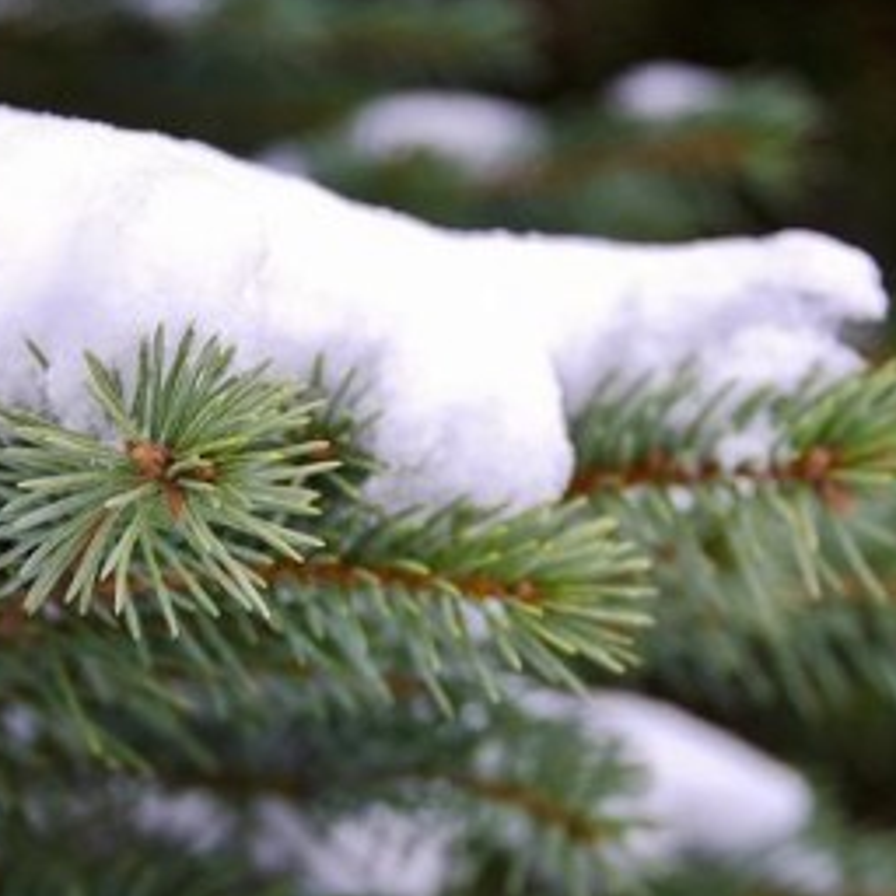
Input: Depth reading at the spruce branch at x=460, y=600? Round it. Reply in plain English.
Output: The estimated depth of the spruce branch at x=460, y=600 from the camera is 39 cm.
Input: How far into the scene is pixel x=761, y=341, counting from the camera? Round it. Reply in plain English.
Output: Pixel x=761, y=341 has a depth from the camera of 44 cm.
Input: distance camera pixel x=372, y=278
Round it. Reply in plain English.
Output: The picture puts pixel x=372, y=278 at a depth of 41 cm.
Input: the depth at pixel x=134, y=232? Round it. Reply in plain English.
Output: The distance between the lens and pixel x=134, y=232 is 39 cm.
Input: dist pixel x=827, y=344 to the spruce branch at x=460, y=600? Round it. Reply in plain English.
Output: The 3D distance between pixel x=827, y=344 and the spruce branch at x=460, y=600 comes to 8 cm.
